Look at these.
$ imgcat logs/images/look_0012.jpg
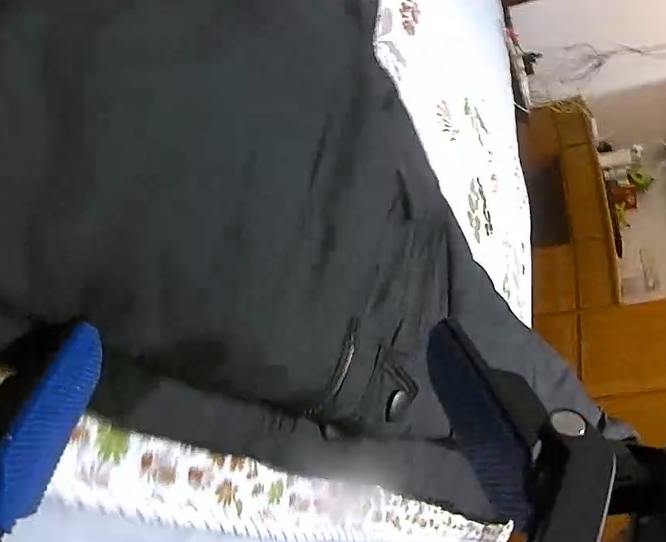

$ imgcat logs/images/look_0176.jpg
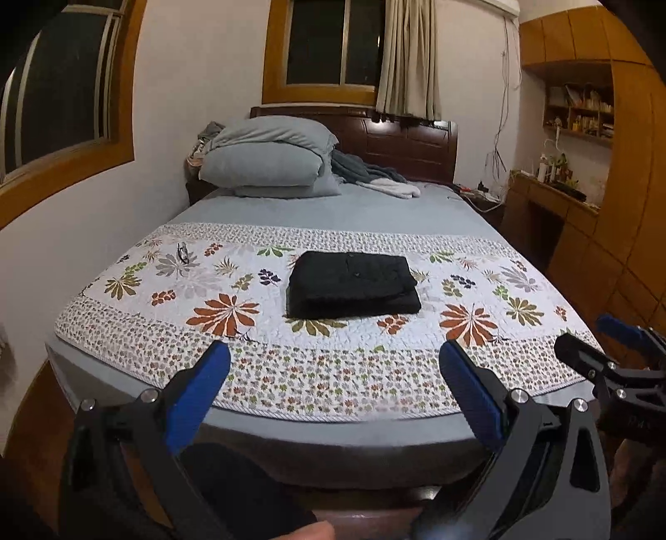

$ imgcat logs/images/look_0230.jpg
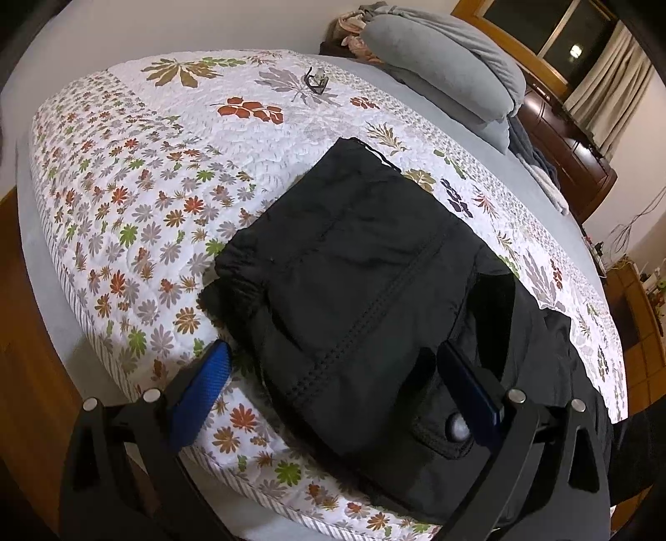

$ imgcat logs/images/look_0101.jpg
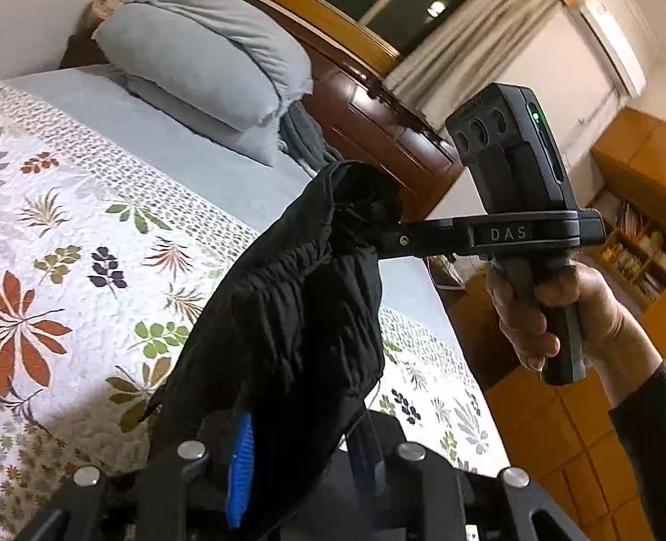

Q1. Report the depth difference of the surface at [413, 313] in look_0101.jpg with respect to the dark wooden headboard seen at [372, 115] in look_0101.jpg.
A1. Just about -0.78 meters.

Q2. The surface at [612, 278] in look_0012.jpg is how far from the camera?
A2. About 1.87 meters.

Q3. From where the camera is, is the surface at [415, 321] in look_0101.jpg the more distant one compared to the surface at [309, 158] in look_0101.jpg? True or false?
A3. false

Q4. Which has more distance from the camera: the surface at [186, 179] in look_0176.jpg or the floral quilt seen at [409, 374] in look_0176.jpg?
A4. Farther: the surface at [186, 179] in look_0176.jpg

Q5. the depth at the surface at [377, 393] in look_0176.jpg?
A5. About 0.43 meters from the camera.

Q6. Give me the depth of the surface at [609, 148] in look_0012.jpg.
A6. It's roughly 2.46 meters from the lens.

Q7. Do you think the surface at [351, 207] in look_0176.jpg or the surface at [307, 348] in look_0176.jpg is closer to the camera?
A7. The surface at [307, 348] in look_0176.jpg.

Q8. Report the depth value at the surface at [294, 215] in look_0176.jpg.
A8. Maybe 1.18 meters.

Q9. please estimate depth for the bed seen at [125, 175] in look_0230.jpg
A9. Somewhere near 0.12 meters.

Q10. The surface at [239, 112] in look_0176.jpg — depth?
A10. I'd estimate 1.89 meters.

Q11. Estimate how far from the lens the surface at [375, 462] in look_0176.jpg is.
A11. 0.36 meters, roughly.

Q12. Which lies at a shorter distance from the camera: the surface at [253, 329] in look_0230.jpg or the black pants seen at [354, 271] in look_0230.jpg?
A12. The surface at [253, 329] in look_0230.jpg, it seems.

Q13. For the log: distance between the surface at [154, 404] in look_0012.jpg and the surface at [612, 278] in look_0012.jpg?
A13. Approximately 2.16 meters.

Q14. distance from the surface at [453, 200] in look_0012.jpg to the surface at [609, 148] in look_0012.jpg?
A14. ~2.57 meters

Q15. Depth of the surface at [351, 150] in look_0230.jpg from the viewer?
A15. Looks like 0.15 meters.

